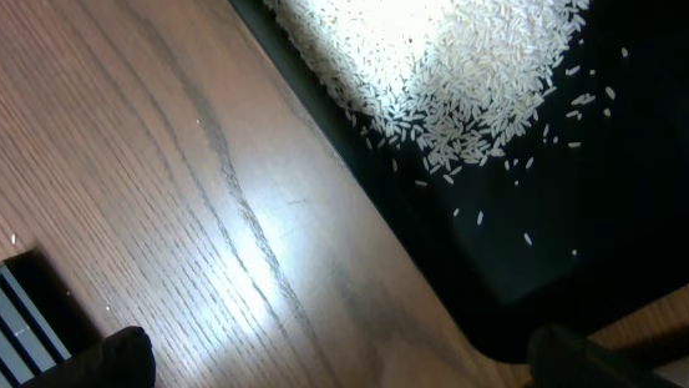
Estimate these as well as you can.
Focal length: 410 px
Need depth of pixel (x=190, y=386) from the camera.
Roughly 25.8 cm

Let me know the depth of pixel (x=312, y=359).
Roughly 24.3 cm

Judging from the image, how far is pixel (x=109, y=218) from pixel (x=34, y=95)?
Roughly 8.5 cm

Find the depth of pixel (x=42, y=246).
Roughly 25.5 cm

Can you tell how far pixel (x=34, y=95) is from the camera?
Roughly 23.8 cm

